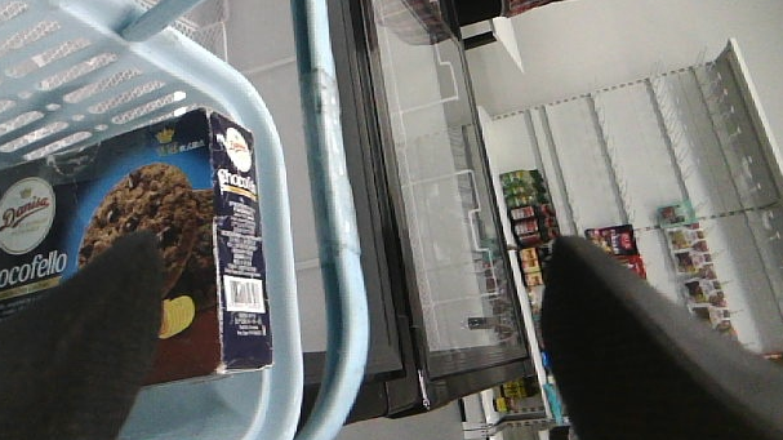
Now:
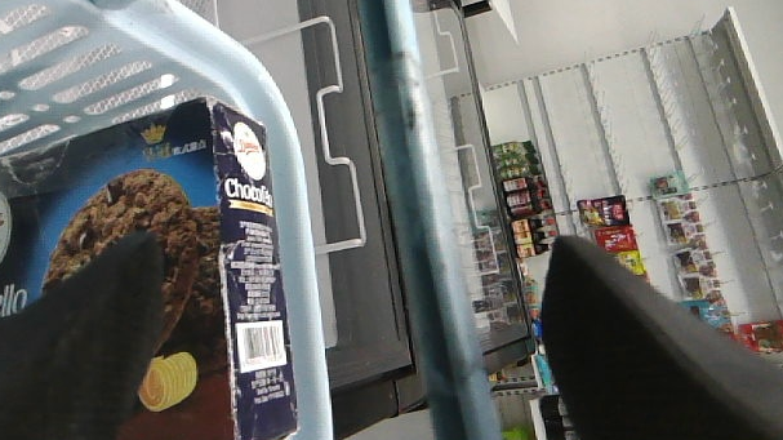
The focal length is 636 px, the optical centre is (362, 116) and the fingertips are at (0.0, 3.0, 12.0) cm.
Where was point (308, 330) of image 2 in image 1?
[285, 294]
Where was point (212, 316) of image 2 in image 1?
[206, 269]
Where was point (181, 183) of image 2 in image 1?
[185, 172]
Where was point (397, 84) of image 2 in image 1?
[313, 88]
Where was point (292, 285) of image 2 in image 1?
[271, 256]
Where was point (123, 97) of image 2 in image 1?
[142, 109]
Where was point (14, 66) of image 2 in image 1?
[60, 84]
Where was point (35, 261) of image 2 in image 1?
[73, 232]
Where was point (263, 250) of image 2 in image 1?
[247, 225]
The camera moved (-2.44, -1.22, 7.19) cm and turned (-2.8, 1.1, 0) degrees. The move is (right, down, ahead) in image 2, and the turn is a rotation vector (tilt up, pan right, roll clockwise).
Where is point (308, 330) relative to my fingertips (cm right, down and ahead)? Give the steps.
Match in image 1: (285, 294)
Lens distortion: small
Without the rotation = (285, 294) rotated by (2.8, -1.1, 0) degrees = (274, 261)
Parallax in y = 261 - 330 = -69 px
Pixels from centre = 261 - 116 = 145 px
Depth = (focal length · move down - pixels from centre · move ahead) / parallax = (636 · (-1.22) - 145 · 7.19) / (-69) = (-775.92 - 1042.55) / (-69) = -1818.47 / (-69) = 26.4 cm
Right of the camera = (x - centre x) · depth / focal length = (308 - 362) · 26.4 / 636 = -2.2 cm
Down from the camera = (y - centre y) · depth / focal length = (330 - 116) · 26.4 / 636 = 8.9 cm
From the fingertips = (right, down, depth) - fingertips = (-2.2, 8.9, 26.4) - (0.0, 3.0, 12.0) = (-2.2, 5.9, 14.4) cm
Between the fingers? no
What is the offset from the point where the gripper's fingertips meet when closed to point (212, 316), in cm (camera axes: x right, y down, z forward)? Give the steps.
Match in image 1: (206, 269)
Lens distortion: small
Without the rotation = (206, 269) rotated by (2.8, -1.1, 0) degrees = (195, 237)
Parallax in y = 237 - 316 = -79 px
Pixels from centre = 237 - 116 = 121 px
Depth = (focal length · move down - pixels from centre · move ahead) / parallax = (636 · (-1.22) - 121 · 7.19) / (-79) = (-775.92 - 869.99) / (-79) = -1645.91 / (-79) = 20.8 cm
Right of the camera = (x - centre x) · depth / focal length = (212 - 362) · 20.8 / 636 = -4.9 cm
Down from the camera = (y - centre y) · depth / focal length = (316 - 116) · 20.8 / 636 = 6.5 cm
From the fingertips = (right, down, depth) - fingertips = (-4.9, 6.5, 20.8) - (0.0, 3.0, 12.0) = (-4.9, 3.5, 8.8) cm
Between the fingers? no
